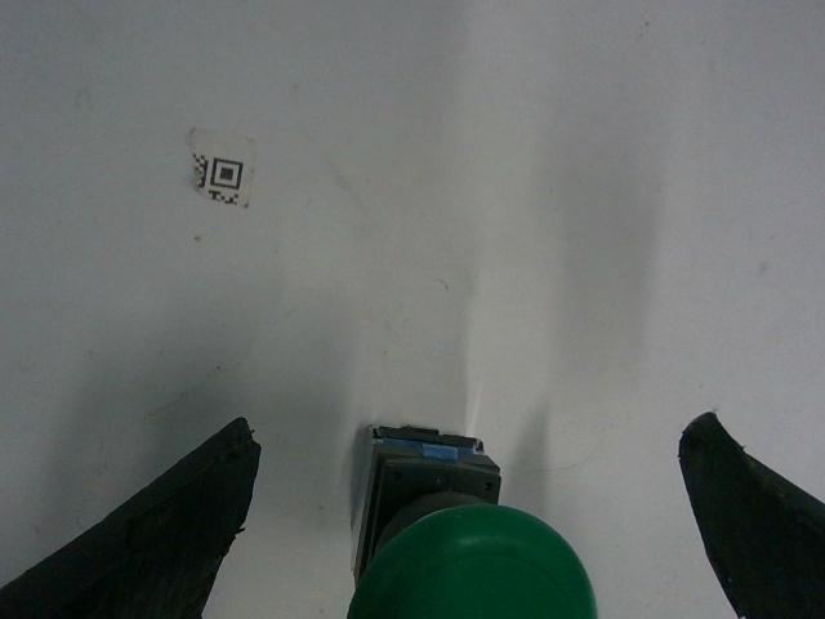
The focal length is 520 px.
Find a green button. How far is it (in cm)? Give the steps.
Position in the image: (477, 561)
Endpoints: (373, 561), (579, 561)
Size in the image = 579 - 373 = 206 px
True size ≈ 3.3 cm
Depth = focal length * true size / size in the image = 520 * 3.3 / 206 = 8.3 cm
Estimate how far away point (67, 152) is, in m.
0.135
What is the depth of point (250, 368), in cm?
14.1
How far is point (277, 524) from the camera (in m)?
0.141
